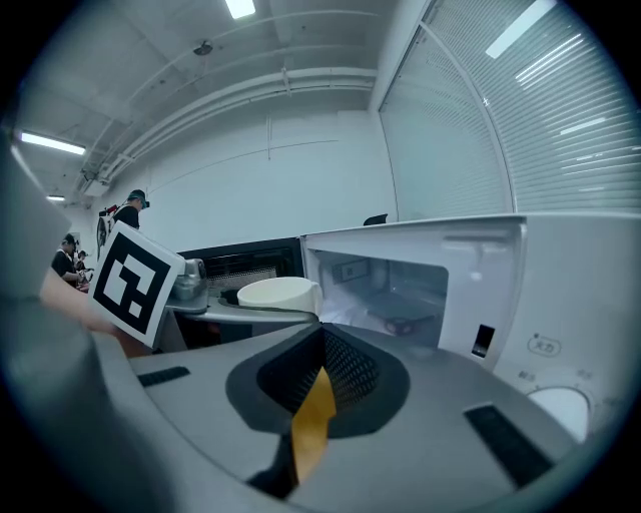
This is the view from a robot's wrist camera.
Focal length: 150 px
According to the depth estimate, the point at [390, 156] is 1.46 meters from the camera.
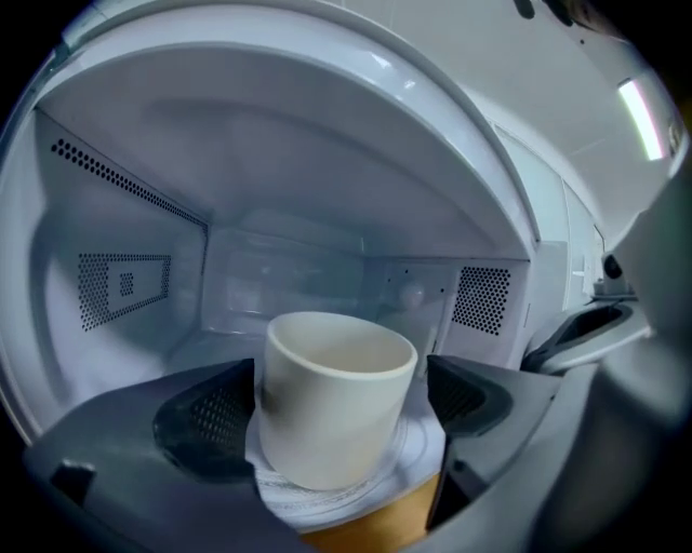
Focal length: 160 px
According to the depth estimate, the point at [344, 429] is 0.06 meters from the camera.
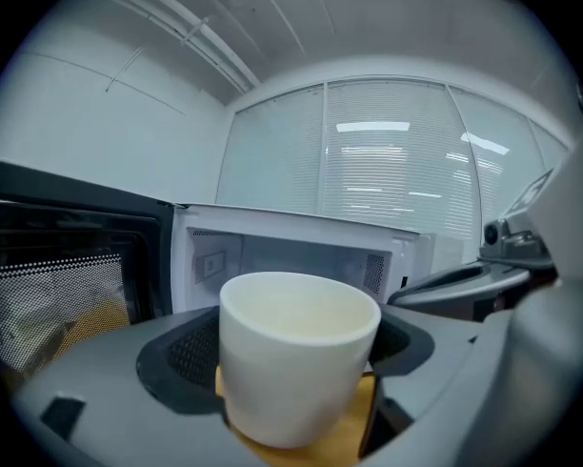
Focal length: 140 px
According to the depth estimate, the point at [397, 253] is 0.17 meters from the camera.
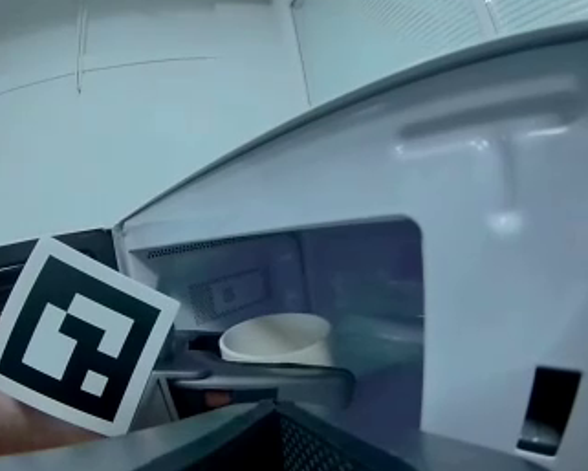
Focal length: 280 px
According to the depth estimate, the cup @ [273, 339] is 0.22 meters from the camera.
